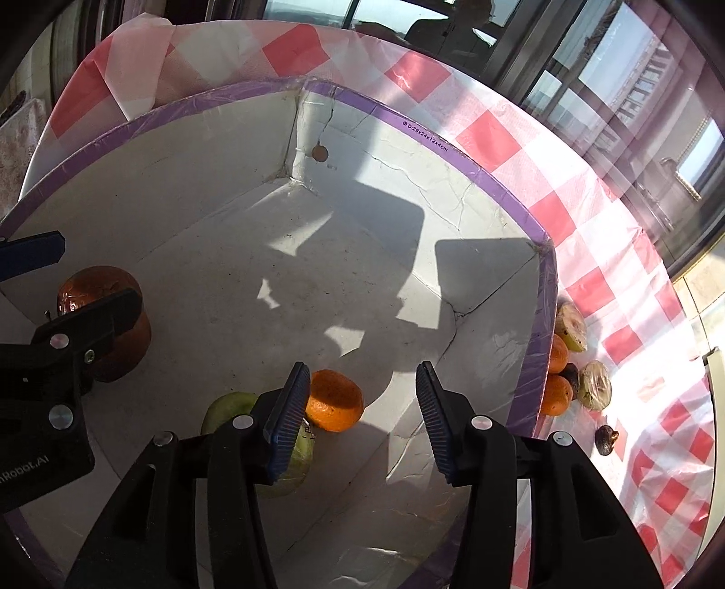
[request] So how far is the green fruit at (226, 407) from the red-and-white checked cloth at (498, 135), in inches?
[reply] 13.1 inches
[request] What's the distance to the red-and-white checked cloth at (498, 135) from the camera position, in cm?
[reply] 23.5 centimeters
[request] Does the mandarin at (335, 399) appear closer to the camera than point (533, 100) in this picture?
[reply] Yes
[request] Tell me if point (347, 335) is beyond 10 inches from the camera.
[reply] No
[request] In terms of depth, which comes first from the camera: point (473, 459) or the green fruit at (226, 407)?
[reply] Point (473, 459)
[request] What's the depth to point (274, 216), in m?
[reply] 0.241 meters
